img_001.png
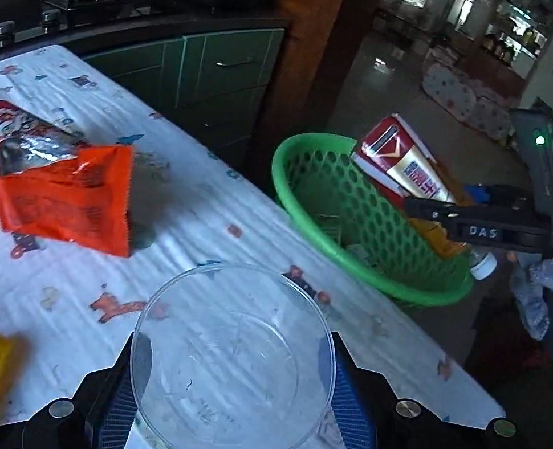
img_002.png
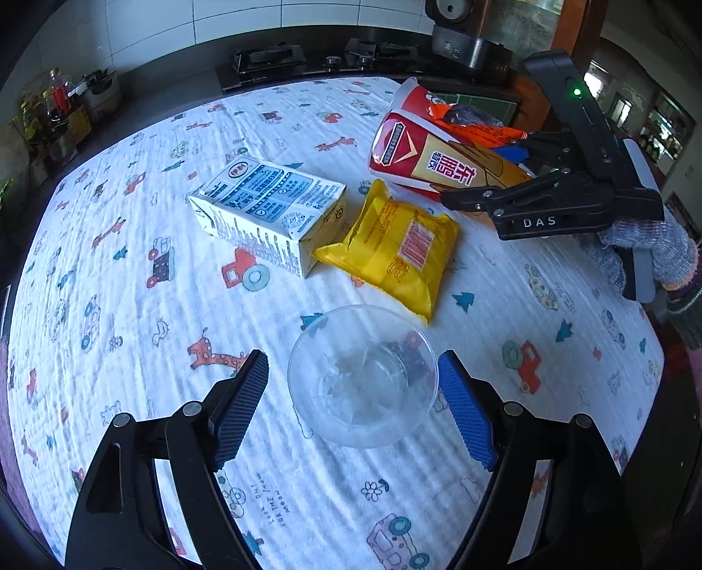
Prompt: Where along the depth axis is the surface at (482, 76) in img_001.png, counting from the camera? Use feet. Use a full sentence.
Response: Looking through the camera, the surface at (482, 76) in img_001.png is about 12.5 feet away.

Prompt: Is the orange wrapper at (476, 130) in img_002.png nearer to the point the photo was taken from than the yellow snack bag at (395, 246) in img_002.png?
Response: No.

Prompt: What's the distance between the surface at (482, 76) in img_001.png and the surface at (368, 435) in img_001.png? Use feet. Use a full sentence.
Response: The straight-line distance between the surface at (482, 76) in img_001.png and the surface at (368, 435) in img_001.png is 16.7 feet.

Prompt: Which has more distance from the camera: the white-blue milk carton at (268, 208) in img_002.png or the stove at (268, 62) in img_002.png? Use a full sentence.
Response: Looking at the stove at (268, 62) in img_002.png and the white-blue milk carton at (268, 208) in img_002.png, the one further back is the stove.

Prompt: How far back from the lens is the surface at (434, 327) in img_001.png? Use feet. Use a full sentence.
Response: Along the camera's viewing axis, the surface at (434, 327) in img_001.png is 4.4 feet out.

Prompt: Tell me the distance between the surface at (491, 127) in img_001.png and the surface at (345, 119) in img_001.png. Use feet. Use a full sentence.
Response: Between the surface at (491, 127) in img_001.png and the surface at (345, 119) in img_001.png, the distance is 7.3 feet.

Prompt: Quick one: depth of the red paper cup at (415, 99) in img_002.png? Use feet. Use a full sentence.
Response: The red paper cup at (415, 99) in img_002.png is at a depth of 0.8 feet.

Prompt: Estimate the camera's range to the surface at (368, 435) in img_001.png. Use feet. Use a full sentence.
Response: The distance between the lens and the surface at (368, 435) in img_001.png is 0.2 feet.

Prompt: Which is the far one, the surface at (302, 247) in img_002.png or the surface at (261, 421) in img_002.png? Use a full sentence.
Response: From the camera's viewpoint, the farther of the surface at (302, 247) in img_002.png and the surface at (261, 421) in img_002.png is the surface at (302, 247) in img_002.png.

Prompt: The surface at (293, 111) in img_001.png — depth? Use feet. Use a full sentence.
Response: The surface at (293, 111) in img_001.png has a depth from the camera of 3.9 feet.

